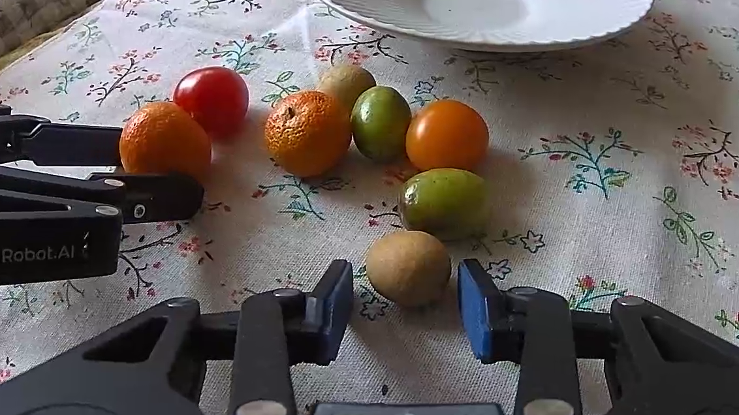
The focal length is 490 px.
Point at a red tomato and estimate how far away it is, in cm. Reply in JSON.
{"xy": [211, 100], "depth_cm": 20.7}
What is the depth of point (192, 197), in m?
0.176
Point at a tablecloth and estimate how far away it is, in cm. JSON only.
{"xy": [702, 119], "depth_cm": 22.8}
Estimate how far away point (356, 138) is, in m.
0.205
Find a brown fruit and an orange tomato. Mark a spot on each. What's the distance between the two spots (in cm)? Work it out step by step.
Brown fruit: pixel (408, 267), depth ≈ 15.0 cm
Orange tomato: pixel (448, 136), depth ≈ 18.8 cm
Offset in the image plane ≈ 4.6 cm
Depth offset = 18.8 - 15.0 = 3.8 cm
Distance = √(offset in the image plane² + depth offset²) = √(4.6² + 3.8²) = 6.0 cm
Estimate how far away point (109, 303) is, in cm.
15.5
